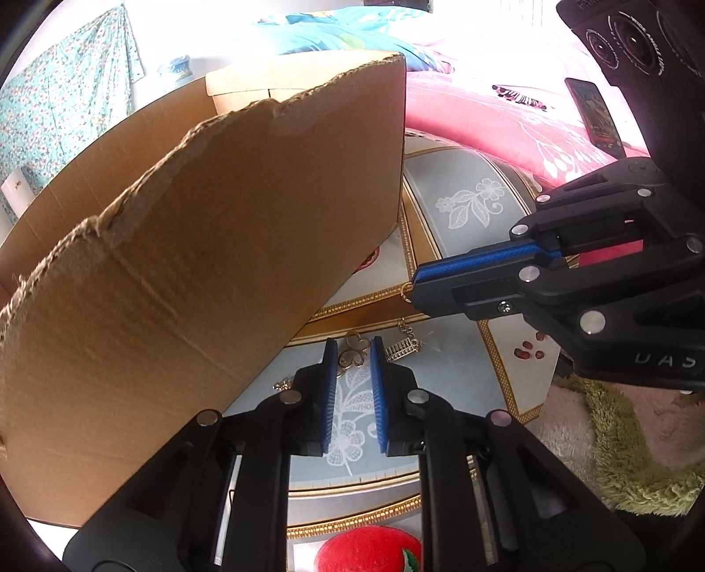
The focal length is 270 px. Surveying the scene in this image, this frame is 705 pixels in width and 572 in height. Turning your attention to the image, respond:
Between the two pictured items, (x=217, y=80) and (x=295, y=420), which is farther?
(x=217, y=80)

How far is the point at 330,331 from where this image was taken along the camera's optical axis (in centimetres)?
14.0

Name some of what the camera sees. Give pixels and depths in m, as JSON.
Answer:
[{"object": "gold charm", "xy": [353, 355], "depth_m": 0.131}]

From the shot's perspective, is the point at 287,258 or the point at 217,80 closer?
the point at 287,258

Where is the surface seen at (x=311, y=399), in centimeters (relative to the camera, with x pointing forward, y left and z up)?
(7.9, 1.4, -3.8)

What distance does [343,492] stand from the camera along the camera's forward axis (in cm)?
9.0

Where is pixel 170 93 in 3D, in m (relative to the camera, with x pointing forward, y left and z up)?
(0.165, 0.174, 0.177)

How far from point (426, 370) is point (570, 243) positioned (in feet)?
0.290

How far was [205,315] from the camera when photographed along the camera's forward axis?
80mm

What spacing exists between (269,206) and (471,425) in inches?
3.64

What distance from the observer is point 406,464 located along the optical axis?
0.097 metres

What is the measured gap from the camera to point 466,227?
172 millimetres

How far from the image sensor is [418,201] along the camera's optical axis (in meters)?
0.191

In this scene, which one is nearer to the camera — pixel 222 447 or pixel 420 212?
pixel 222 447

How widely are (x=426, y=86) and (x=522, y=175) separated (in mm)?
262

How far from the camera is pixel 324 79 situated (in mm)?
127

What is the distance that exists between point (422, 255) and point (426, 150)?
110mm

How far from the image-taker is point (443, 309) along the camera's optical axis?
10.4 cm
